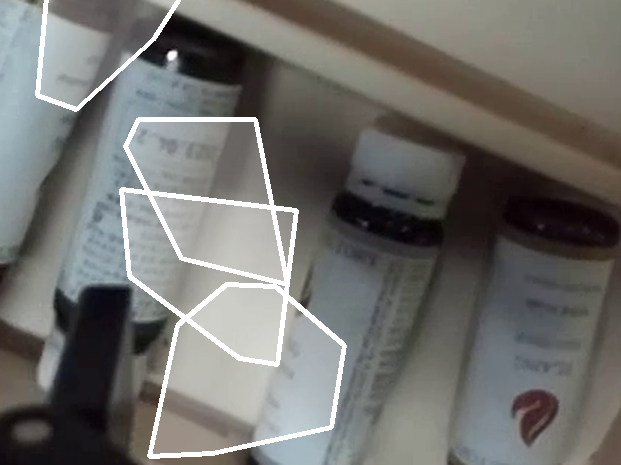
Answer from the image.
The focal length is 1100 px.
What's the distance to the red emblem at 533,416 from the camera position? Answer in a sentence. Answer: The camera sees the red emblem at 533,416 at a depth of 23.1 cm.
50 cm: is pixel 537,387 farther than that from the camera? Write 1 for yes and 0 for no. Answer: 0
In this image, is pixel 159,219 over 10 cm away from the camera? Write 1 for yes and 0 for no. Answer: 1
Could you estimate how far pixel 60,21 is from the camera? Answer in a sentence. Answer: Pixel 60,21 sits 19.7 cm from the camera.
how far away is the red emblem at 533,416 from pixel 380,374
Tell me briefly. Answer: Straight-line distance, pixel 380,374 to the red emblem at 533,416: 3.3 cm.
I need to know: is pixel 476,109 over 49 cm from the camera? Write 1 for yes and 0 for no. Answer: 0
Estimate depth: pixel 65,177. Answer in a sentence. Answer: The camera depth at pixel 65,177 is 22.6 cm.
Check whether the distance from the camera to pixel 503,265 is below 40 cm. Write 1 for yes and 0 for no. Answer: 1
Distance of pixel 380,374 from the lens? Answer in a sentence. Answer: The distance from the camera to pixel 380,374 is 22.8 cm.
